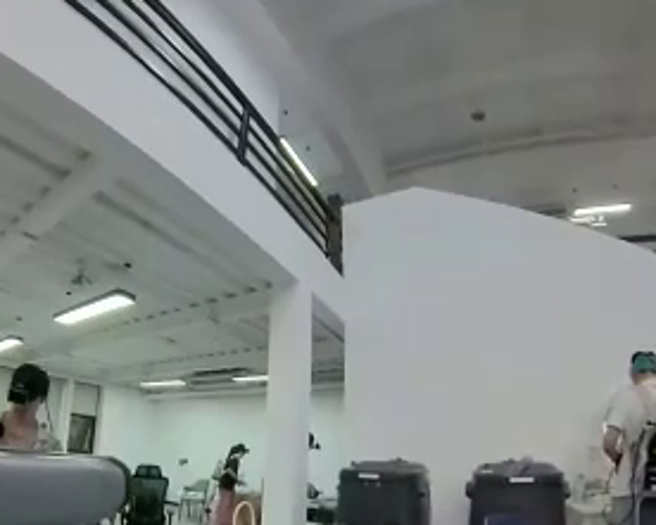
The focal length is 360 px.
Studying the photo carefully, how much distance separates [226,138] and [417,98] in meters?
4.004

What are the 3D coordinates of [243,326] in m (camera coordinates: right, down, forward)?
(-0.962, 0.711, 3.978)

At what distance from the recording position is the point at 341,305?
320.8 cm

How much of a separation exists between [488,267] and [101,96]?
2.871 m

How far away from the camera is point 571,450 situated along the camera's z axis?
6.970 ft

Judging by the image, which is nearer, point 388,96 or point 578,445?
point 578,445

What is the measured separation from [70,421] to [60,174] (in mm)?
4625

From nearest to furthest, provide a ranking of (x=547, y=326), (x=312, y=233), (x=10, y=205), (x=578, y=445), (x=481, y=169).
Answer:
(x=10, y=205) < (x=578, y=445) < (x=547, y=326) < (x=312, y=233) < (x=481, y=169)

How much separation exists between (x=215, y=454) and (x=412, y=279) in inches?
156.86

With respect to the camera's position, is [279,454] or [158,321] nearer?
[279,454]

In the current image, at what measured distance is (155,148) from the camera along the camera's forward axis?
1556 millimetres

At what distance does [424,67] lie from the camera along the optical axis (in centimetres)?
499.7

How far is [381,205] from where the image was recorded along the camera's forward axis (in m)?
3.662

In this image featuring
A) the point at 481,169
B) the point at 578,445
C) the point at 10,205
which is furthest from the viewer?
the point at 481,169

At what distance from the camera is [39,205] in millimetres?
1798

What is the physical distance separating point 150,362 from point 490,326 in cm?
473.4

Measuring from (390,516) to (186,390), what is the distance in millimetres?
4486

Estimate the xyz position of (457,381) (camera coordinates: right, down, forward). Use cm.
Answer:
(103.3, 86.9, 264.1)

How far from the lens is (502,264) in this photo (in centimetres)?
295.5

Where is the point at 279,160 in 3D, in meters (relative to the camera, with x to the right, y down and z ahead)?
(-0.388, -0.862, 3.070)

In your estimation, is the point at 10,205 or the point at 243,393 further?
the point at 243,393

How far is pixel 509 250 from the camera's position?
2994 millimetres

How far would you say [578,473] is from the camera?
6.633 ft
